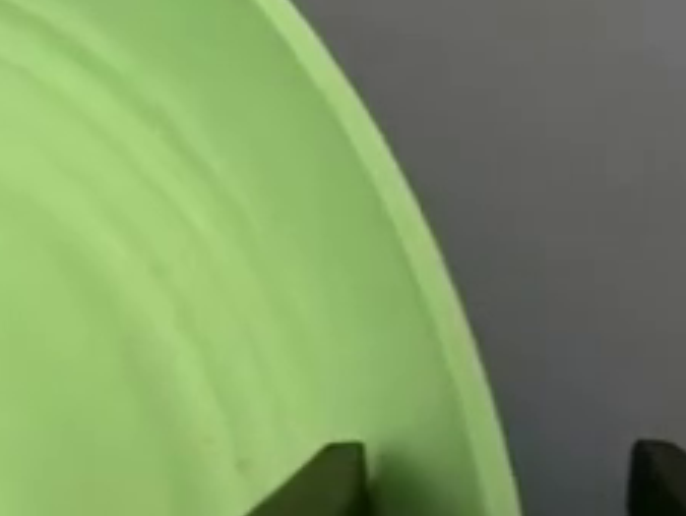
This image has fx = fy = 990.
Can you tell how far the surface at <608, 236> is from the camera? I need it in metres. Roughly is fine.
0.12 metres
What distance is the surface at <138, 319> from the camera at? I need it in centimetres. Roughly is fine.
13 centimetres
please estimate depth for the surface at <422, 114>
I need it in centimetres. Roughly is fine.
13 centimetres
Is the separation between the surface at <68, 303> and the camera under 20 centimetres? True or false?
True
